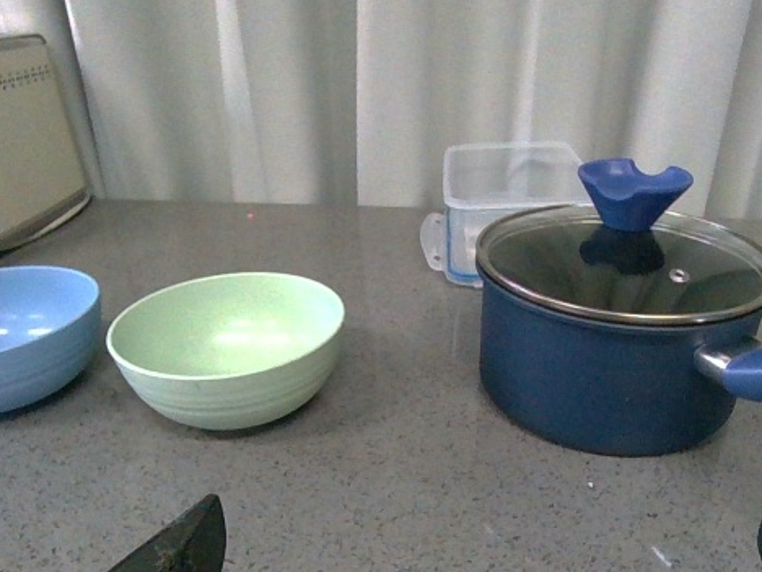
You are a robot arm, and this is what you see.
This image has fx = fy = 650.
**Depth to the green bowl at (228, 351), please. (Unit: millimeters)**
426 mm.

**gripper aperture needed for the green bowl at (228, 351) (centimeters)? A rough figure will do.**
12 cm.

